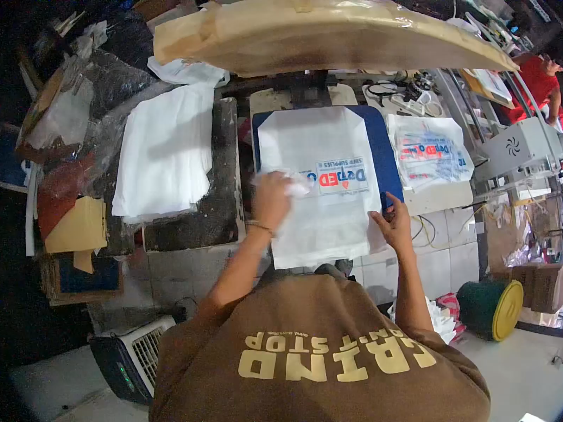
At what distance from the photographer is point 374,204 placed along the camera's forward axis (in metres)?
0.52

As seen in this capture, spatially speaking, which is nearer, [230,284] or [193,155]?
[230,284]

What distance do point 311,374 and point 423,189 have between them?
0.69 metres

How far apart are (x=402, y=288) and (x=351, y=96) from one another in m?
0.67

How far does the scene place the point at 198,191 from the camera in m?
0.57

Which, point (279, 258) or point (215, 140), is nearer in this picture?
point (279, 258)

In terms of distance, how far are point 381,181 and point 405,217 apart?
12.7cm

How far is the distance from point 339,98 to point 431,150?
0.39 meters

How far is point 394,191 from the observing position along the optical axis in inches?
20.57

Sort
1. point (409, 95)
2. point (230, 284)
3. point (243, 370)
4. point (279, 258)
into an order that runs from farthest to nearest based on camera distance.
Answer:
point (409, 95) > point (279, 258) > point (230, 284) > point (243, 370)

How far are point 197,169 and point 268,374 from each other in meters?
0.53

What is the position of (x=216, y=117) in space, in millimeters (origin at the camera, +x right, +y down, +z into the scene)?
(-245, -345, 723)

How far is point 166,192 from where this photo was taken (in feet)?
1.82

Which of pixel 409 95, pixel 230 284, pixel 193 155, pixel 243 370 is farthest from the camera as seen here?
pixel 409 95

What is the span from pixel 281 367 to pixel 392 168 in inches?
21.21

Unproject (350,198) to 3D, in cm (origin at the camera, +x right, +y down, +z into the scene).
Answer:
(17.3, -3.3, 52.5)

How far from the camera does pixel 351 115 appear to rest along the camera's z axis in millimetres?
534

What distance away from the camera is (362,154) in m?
0.53

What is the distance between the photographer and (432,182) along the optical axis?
0.63 m

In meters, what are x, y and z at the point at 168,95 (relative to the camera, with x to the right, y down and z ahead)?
(-0.399, -0.397, 0.596)

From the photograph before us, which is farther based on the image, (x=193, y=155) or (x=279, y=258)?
(x=193, y=155)

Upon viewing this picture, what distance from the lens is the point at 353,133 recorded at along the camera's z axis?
53.4 cm

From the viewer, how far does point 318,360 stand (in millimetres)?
207
